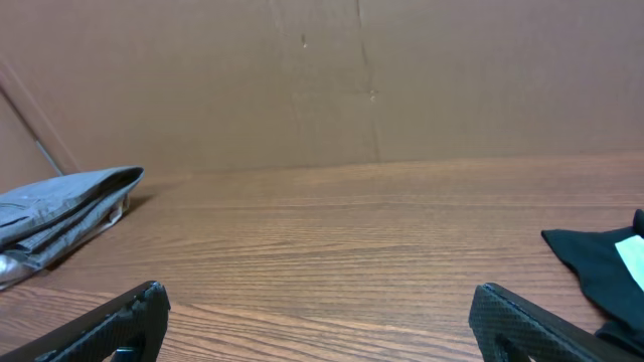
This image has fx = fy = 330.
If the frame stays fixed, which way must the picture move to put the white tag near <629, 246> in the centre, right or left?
left
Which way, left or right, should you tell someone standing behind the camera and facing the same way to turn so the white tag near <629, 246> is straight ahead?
right
